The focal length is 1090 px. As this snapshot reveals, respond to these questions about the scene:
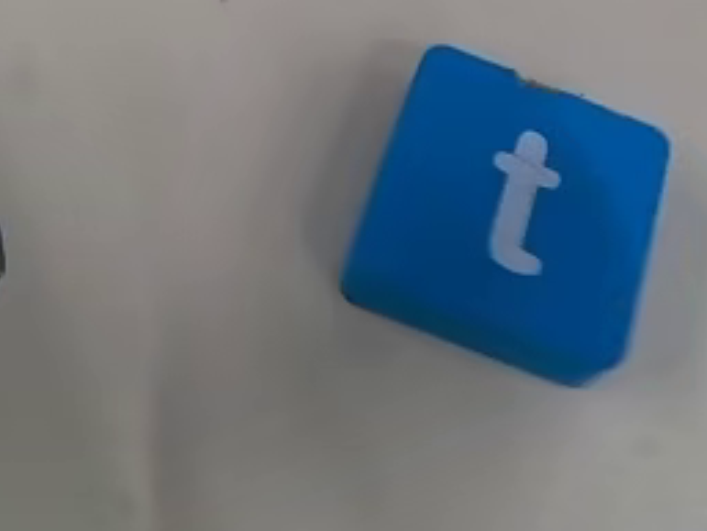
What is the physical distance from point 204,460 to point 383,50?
60 mm

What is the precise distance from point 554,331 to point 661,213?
0.100 ft

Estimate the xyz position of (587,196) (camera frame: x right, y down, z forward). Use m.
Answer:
(0.028, -0.009, 0.133)

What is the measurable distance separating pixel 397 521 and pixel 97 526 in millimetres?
34

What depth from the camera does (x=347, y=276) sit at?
0.129m

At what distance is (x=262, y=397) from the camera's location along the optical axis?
0.131 m

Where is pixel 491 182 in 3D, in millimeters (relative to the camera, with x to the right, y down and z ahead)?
(17, -10, 132)

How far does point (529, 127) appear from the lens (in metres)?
0.134

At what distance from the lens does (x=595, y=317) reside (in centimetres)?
12.8

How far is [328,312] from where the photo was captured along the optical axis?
0.136m

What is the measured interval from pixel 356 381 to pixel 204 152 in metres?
0.035

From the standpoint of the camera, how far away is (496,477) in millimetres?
131

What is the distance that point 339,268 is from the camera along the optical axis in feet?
0.451

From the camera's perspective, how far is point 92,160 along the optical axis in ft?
0.449

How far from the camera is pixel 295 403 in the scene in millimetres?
131

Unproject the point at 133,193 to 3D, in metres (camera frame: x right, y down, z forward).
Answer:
(-0.028, -0.009, 0.137)

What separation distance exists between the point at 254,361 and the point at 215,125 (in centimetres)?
3.2

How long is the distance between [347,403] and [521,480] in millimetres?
22
